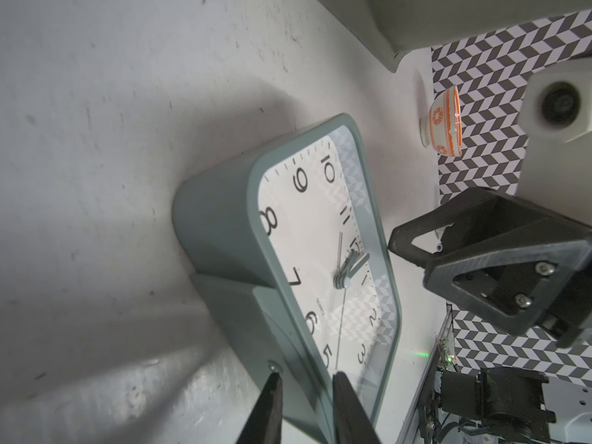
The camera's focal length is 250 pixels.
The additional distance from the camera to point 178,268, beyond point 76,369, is 2.7 cm.
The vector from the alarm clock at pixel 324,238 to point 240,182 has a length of 7.2 cm.
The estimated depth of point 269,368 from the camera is 10.1 cm.
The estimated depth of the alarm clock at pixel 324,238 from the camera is 13.7 cm.
